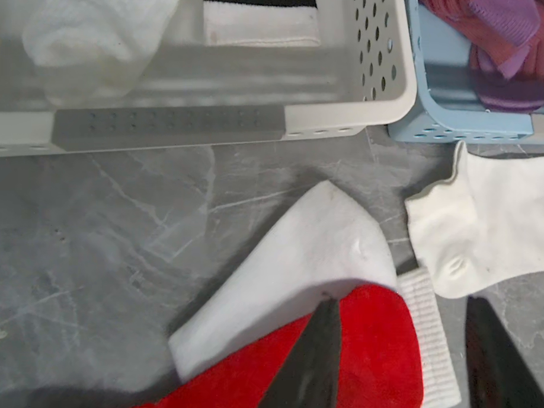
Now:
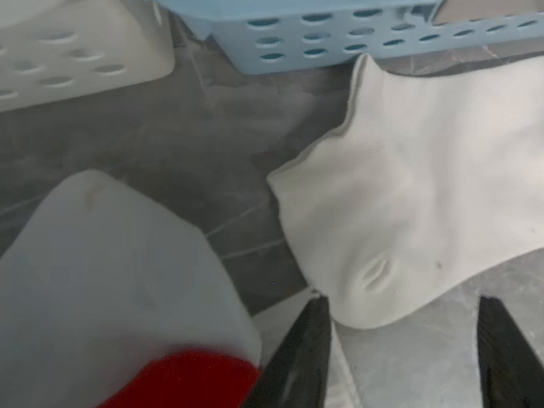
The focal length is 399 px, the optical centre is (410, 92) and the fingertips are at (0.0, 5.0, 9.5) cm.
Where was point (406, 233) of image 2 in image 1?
[472, 247]
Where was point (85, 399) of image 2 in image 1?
[319, 304]
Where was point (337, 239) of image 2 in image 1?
[436, 243]
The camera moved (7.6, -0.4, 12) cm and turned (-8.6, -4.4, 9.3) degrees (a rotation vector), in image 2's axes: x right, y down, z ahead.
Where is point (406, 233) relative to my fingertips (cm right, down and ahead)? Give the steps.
Match in image 1: (472, 247)
Lens distortion: small
With the camera's turn undone = (472, 247) rotated by (8.6, 4.4, -9.3) degrees = (519, 170)
Shift in x = 519 - 406 = 113 px
Pixels from centre = 519 - 410 = 109 px
Depth = (focal length · move right - pixels from centre · move ahead) / shift = (399 · 7.6 - 109 · 12) / 113 = (3032.4 - 1308) / 113 = 1724.4 / 113 = 15.3 cm
Right of the camera ≈ -0.2 cm
Down from the camera ≈ 5.0 cm
Offset = (right, down, depth) - fingertips = (-0.2, 5.0, 15.3) - (0.0, 5.0, 9.5) = (-0.2, 0.0, 5.8) cm
Is that point where the fingertips would close? no
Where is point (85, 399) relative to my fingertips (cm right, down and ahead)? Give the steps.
Match in image 1: (319, 304)
Lens distortion: small
With the camera's turn undone = (319, 304) rotated by (8.6, 4.4, -9.3) degrees = (383, 239)
Shift in x = 383 - 85 = 298 px
Pixels from centre = 383 - 410 = -27 px
Depth = (focal length · move right - pixels from centre · move ahead) / shift = (399 · 7.6 - (-27) · 12) / 298 = (3032.4 - (-324)) / 298 = 3356.4 / 298 = 11.3 cm
Right of the camera ≈ -9.3 cm
Down from the camera ≈ 8.2 cm
Offset = (right, down, depth) - fingertips = (-9.3, 8.2, 11.3) - (0.0, 5.0, 9.5) = (-9.3, 3.2, 1.8) cm
Is that point where the fingertips would close? no
